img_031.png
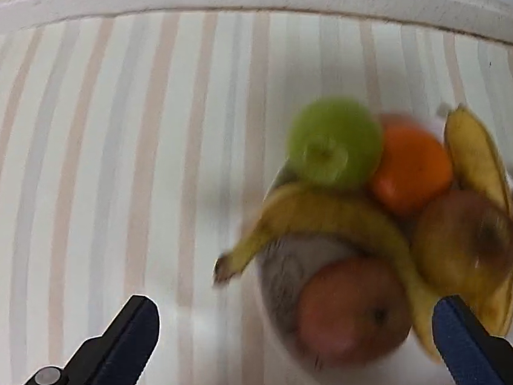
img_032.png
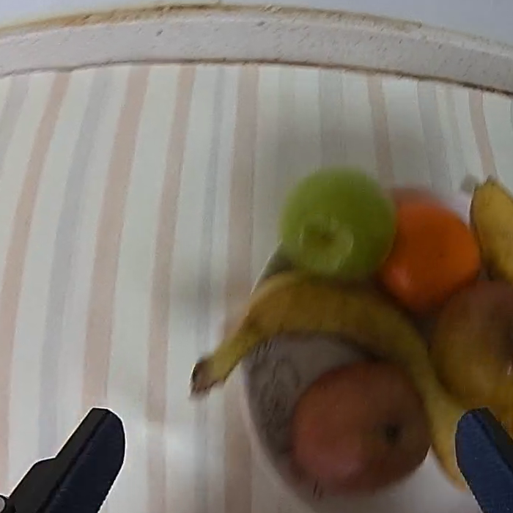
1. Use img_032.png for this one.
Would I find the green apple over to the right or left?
right
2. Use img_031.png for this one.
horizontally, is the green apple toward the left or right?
right
